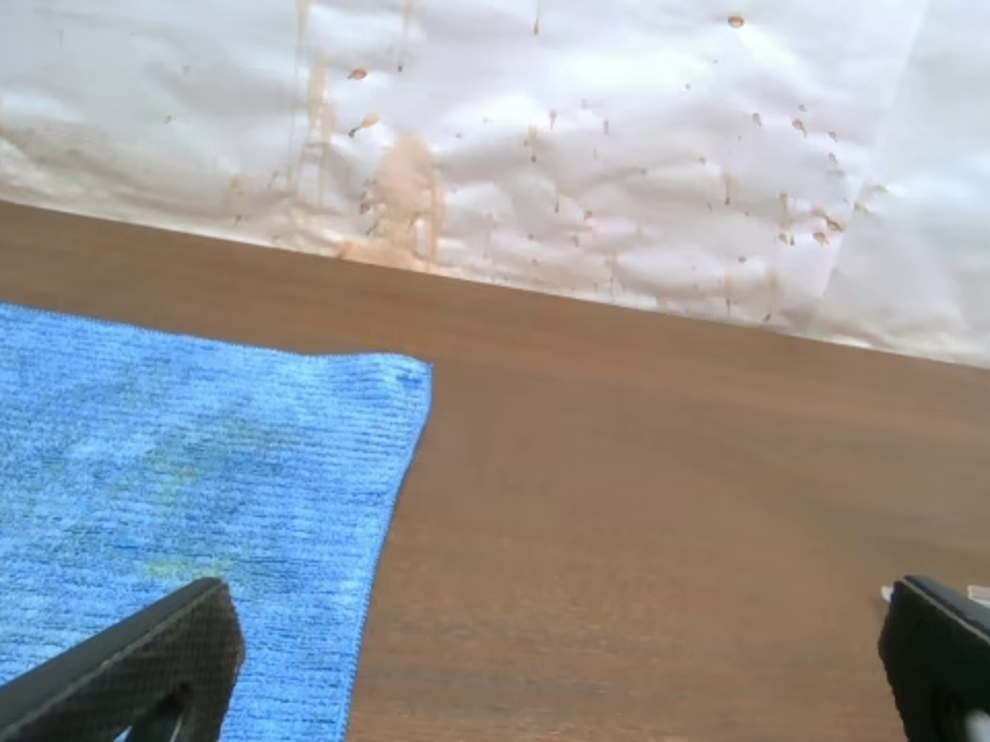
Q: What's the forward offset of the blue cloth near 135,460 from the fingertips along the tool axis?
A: 0.201 meters
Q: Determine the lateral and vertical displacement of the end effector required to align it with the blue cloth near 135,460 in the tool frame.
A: 0.224 meters to the left; 0.119 meters down
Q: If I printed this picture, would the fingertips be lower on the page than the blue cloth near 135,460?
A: yes
